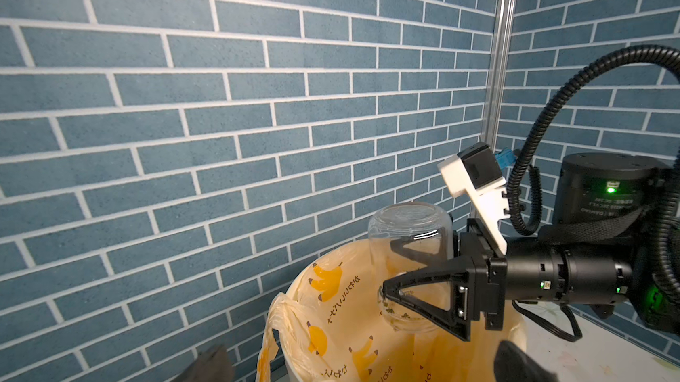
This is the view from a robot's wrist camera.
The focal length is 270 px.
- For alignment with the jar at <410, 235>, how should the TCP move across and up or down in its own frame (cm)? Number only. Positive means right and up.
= [+4.4, -5.3]
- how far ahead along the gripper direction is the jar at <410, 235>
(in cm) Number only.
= 13.6
